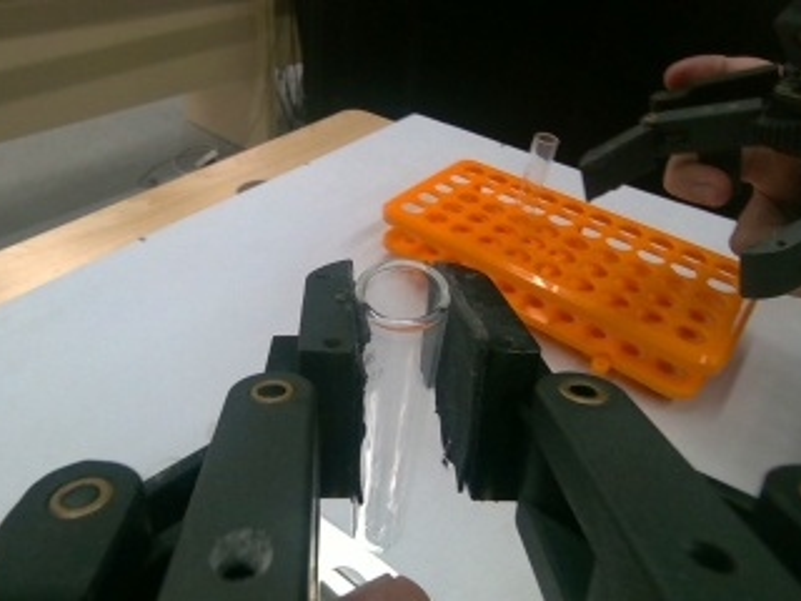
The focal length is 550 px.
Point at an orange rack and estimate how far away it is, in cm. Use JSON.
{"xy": [609, 284], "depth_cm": 34.9}
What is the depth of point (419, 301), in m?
0.100
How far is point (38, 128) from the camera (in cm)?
144.8
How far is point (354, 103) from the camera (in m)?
1.480
